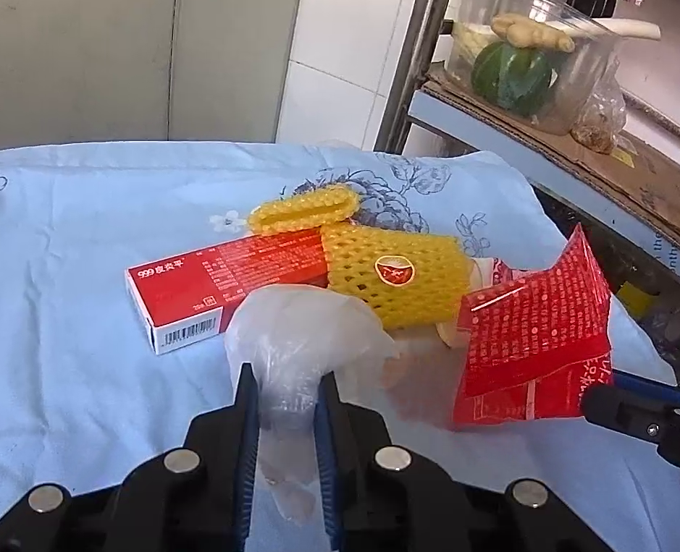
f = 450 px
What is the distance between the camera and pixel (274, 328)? 12.0 centimetres
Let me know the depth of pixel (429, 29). 45.3 centimetres
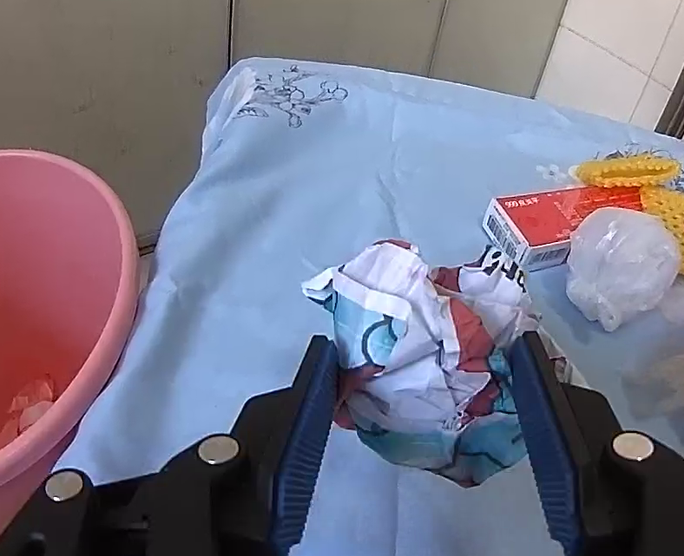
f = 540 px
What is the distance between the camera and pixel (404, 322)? 11.4 centimetres
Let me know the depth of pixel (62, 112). 59.7 centimetres
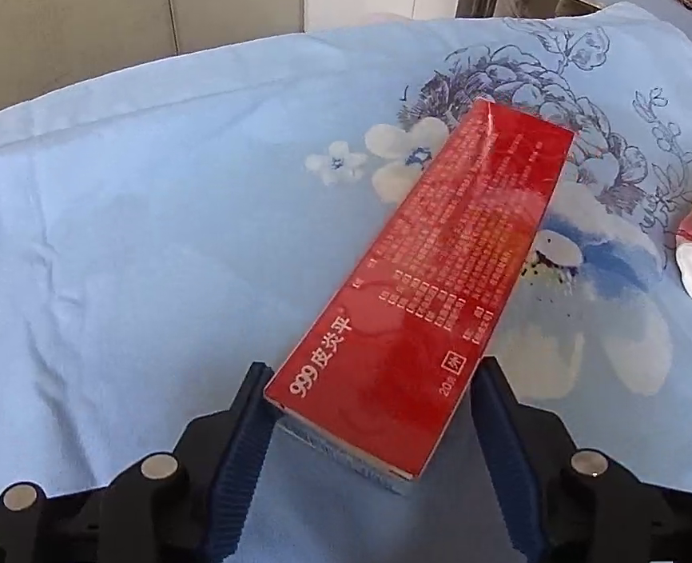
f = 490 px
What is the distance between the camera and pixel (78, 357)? 13.3 centimetres
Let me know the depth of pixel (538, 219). 13.8 centimetres
